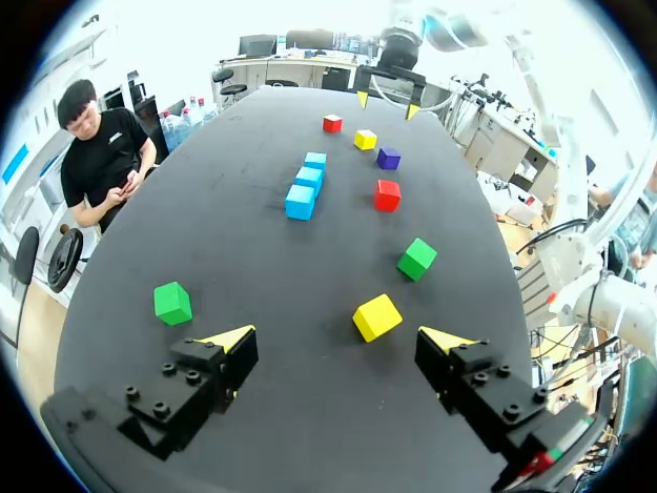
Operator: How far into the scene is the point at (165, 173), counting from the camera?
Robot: Looks like 32.3 centimeters.
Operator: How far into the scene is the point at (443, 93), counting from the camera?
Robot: Looks like 201.7 centimeters.
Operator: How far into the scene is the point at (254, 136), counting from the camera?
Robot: Looks like 41.0 centimeters.
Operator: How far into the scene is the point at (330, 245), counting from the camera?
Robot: Looks like 25.9 centimeters.
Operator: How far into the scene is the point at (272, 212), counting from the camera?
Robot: Looks like 28.1 centimeters.
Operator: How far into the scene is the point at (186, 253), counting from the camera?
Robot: Looks like 23.1 centimeters.
